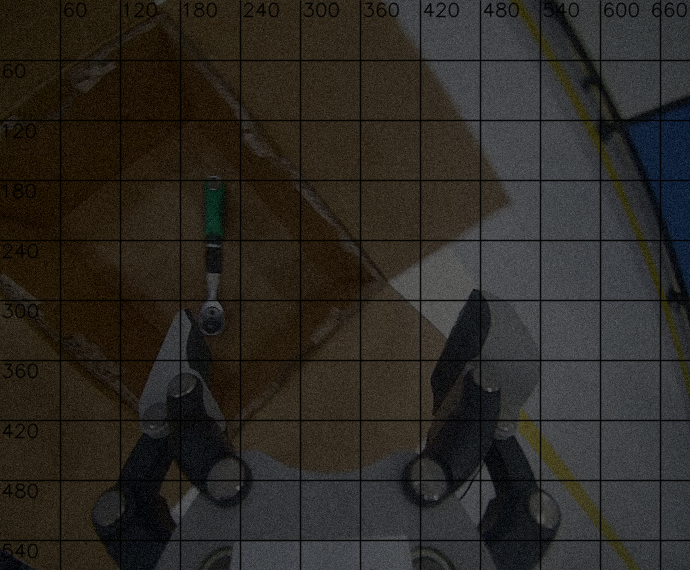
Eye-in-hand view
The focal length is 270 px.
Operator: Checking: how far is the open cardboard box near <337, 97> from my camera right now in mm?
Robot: 199 mm
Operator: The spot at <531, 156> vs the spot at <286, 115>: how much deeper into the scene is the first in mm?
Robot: 1178 mm
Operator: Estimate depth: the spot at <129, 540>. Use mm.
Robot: 57 mm
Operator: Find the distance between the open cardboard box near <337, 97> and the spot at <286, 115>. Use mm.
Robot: 45 mm
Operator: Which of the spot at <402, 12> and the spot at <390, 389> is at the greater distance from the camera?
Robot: the spot at <402, 12>
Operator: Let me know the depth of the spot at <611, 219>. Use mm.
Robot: 1611 mm
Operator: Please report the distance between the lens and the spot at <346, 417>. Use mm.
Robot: 237 mm
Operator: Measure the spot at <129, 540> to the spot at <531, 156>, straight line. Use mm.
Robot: 1838 mm
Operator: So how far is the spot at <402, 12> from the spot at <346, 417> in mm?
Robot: 1625 mm
